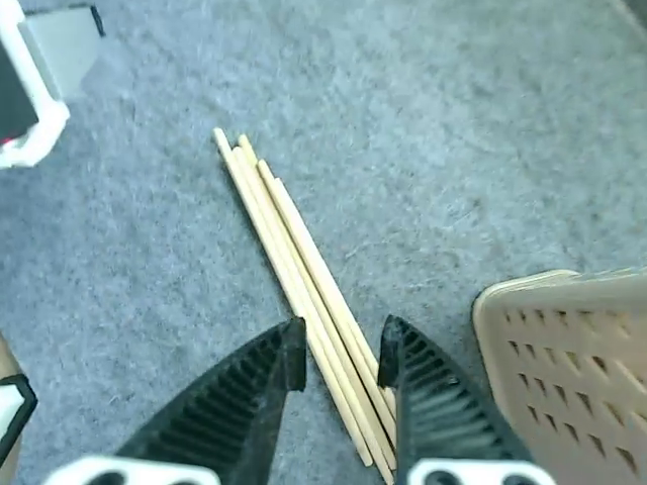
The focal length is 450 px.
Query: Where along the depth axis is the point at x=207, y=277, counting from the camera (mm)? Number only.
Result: 238
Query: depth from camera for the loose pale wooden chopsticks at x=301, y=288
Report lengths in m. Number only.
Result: 0.239
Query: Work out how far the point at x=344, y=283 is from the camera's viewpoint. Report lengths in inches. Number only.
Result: 9.7
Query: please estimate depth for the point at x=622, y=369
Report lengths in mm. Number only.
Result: 146
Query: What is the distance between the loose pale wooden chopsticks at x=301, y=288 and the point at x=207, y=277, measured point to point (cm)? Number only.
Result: 4.9
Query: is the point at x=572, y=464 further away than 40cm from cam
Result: no
